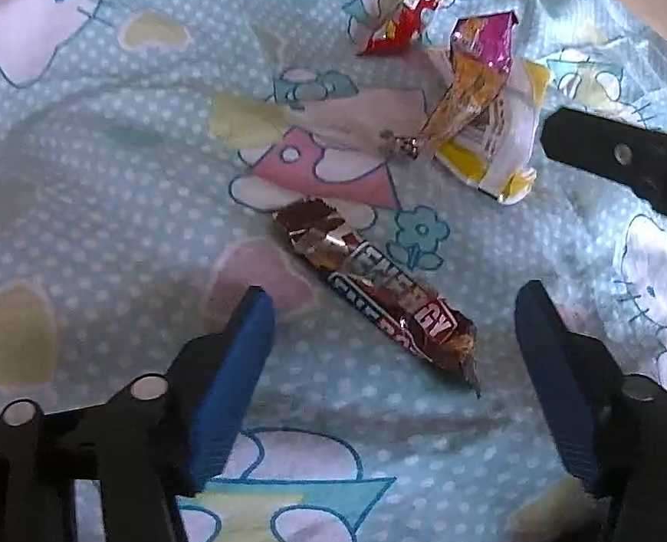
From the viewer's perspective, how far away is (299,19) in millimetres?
231

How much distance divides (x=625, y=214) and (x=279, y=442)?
0.660ft

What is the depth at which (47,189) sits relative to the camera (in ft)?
0.45

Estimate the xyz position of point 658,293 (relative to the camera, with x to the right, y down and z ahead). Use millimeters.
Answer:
(164, 19, 201)

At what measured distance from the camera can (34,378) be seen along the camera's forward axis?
106mm

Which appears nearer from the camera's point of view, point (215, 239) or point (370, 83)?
point (215, 239)

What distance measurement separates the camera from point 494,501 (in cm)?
11.8

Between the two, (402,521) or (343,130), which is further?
(343,130)

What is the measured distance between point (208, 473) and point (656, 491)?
2.82 inches

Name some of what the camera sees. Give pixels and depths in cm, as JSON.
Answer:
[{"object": "white-and-yellow packet", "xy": [503, 149], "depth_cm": 17.6}, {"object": "brown energy-bar wrapper", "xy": [382, 292], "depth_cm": 13.7}, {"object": "pink-and-orange wrapper", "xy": [478, 71], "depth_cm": 17.7}, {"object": "light-blue cartoon-cat sheet", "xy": [44, 171], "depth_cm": 14.0}, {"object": "red wrapper", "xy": [408, 16], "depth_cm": 24.0}]

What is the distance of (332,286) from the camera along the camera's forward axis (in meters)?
0.14

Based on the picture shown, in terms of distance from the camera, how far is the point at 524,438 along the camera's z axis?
121 millimetres

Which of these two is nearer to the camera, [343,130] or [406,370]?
[406,370]

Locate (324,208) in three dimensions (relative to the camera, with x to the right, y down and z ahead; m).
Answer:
(-0.003, -0.021, 0.156)

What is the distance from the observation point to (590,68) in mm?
293

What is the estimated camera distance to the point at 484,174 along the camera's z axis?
0.18 m

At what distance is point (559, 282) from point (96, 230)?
0.18m

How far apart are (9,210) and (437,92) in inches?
7.82
